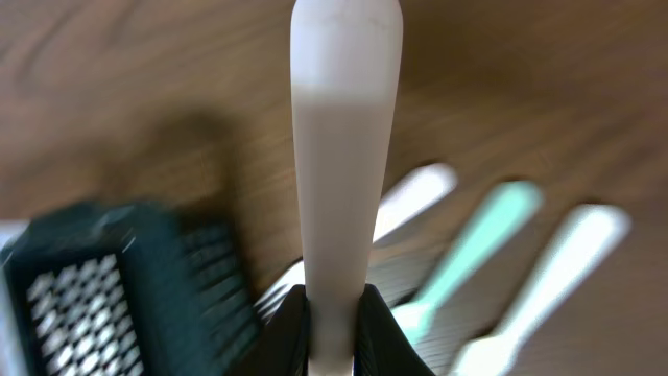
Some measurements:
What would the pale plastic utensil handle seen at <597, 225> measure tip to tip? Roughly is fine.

106 millimetres

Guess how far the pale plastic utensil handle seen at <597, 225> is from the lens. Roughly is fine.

207 millimetres

